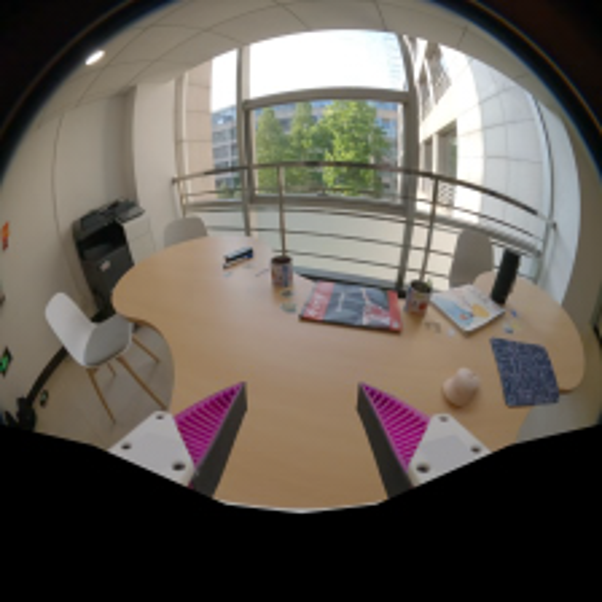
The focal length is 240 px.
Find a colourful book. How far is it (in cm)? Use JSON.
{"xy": [350, 305], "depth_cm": 68.9}
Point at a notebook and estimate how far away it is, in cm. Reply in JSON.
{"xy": [468, 307], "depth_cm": 63.6}
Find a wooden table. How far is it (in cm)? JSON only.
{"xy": [296, 364], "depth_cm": 51.3}
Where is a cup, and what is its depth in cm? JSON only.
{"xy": [280, 272], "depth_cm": 76.6}
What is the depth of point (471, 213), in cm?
144.5
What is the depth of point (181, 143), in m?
2.077
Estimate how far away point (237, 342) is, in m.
0.576
